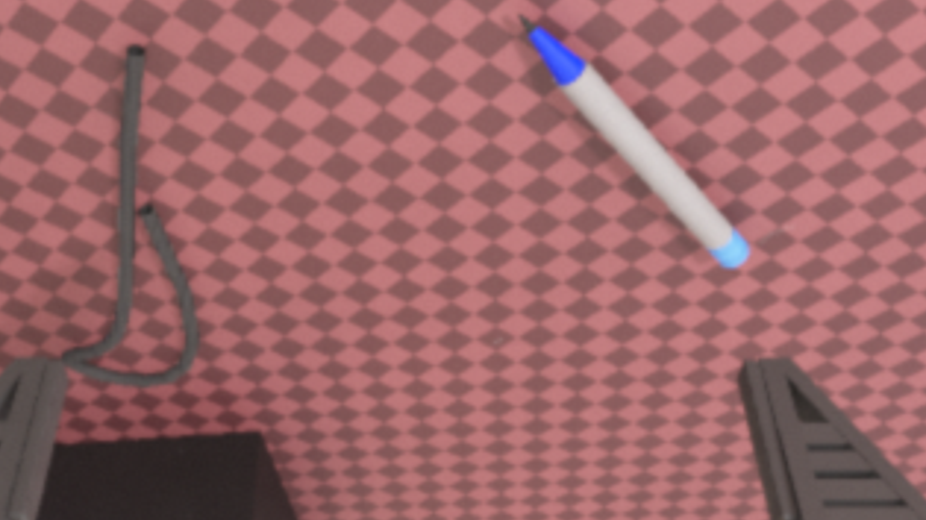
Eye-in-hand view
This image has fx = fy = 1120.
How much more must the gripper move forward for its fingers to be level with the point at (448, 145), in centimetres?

14.4 centimetres

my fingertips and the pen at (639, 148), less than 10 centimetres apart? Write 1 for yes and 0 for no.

0

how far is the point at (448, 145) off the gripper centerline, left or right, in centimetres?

right by 1.4 centimetres

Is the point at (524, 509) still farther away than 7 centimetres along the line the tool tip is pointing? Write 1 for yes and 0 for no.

1

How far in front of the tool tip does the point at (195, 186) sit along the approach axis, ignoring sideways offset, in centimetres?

14.4 centimetres

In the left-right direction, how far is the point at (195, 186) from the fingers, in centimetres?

left by 5.9 centimetres

